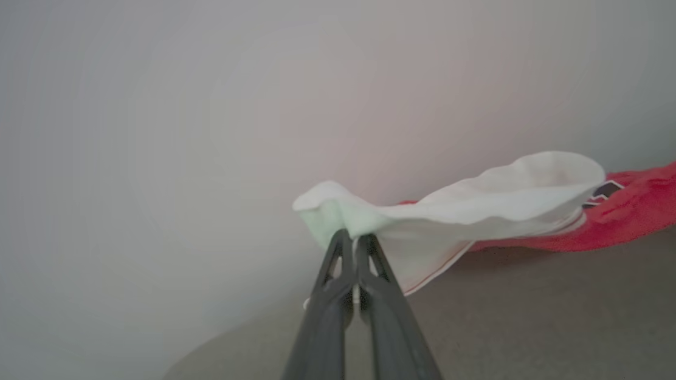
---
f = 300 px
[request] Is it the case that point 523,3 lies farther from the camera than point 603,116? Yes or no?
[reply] no
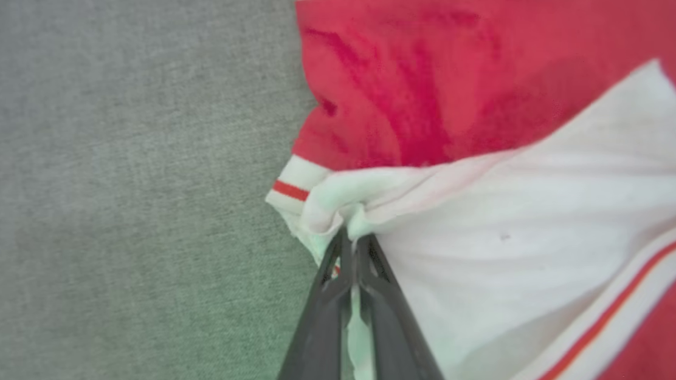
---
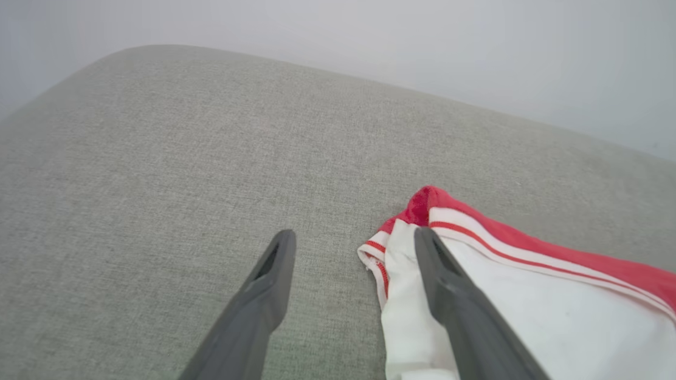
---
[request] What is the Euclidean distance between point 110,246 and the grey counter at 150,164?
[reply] about 0.068 m
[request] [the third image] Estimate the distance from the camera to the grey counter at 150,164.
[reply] about 0.215 m
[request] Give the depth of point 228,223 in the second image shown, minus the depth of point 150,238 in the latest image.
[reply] -0.069 m
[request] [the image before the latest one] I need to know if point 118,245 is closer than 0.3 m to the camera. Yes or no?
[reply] yes
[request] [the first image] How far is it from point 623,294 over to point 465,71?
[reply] about 0.261 m
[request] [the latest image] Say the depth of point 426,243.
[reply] about 0.090 m
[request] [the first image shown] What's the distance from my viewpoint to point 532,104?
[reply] about 0.333 m
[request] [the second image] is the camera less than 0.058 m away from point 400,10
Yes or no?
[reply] no
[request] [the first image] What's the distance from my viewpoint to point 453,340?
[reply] about 0.271 m
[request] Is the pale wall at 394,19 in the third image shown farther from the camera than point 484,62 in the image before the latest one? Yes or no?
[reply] yes
